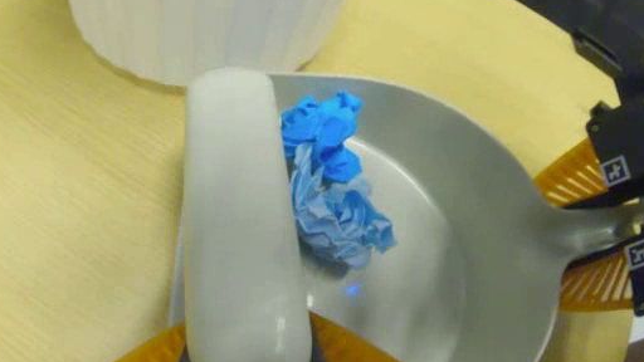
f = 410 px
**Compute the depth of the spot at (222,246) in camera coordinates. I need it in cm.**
Approximately 11.5 centimeters

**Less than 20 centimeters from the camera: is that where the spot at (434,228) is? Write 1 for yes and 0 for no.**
0

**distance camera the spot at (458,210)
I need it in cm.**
Approximately 23.5 centimeters

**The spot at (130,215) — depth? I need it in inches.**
Approximately 7.2 inches

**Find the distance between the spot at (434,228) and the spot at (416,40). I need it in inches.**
Approximately 8.5 inches

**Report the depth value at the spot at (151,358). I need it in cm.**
Approximately 10.4 centimeters

